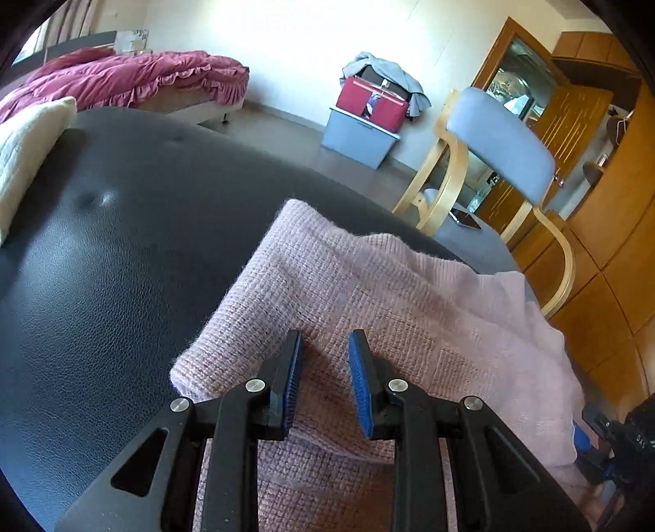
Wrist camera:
- Could you estimate how far point (x=453, y=227) is from the camera (mm)?
= 561
- Could you estimate how far point (x=144, y=100) is from the camera (mm)?
= 634
- Could you estimate how far point (x=475, y=346) is from the camera (mm)?
= 153
- Could you estimate how far point (x=263, y=71) is from the camera (mm)?
= 1751
